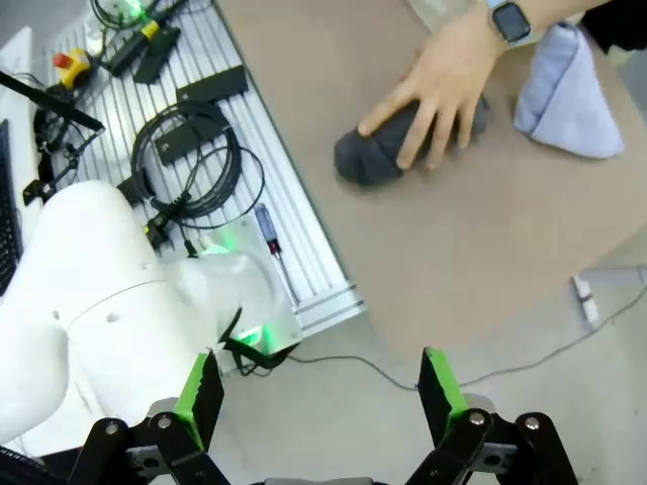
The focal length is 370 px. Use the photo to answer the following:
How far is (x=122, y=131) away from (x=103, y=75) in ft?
0.620

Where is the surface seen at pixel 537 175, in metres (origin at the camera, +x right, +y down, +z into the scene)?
(0.307, -0.107, 0.457)

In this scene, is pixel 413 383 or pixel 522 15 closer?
pixel 522 15

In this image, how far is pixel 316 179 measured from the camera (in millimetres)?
487

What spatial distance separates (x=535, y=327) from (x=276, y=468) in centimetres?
124.2

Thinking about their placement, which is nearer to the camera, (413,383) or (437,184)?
(437,184)

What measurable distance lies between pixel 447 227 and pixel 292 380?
1.114 metres

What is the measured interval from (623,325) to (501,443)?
180.9 cm

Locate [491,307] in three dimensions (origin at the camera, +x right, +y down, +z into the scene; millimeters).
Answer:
(227, 78, 456)

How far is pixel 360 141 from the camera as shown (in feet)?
1.351

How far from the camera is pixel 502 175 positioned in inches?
18.21

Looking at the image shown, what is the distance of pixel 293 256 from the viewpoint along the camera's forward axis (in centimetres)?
62.8

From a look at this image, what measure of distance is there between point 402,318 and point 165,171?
1.690 feet

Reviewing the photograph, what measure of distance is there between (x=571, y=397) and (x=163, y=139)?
1.779 metres

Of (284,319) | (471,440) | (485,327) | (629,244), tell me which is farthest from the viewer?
(629,244)

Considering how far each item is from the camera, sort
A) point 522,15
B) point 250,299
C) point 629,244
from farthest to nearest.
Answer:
point 629,244 > point 250,299 > point 522,15

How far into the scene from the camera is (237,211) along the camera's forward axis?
64.5 centimetres

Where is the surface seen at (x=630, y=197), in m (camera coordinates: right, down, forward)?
(0.495, -0.085, 0.438)

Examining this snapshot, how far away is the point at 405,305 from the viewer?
1.532ft

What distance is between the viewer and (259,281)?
598mm

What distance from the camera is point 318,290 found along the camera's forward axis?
2.049 ft

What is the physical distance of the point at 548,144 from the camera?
457 millimetres

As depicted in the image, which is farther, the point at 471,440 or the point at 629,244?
the point at 629,244
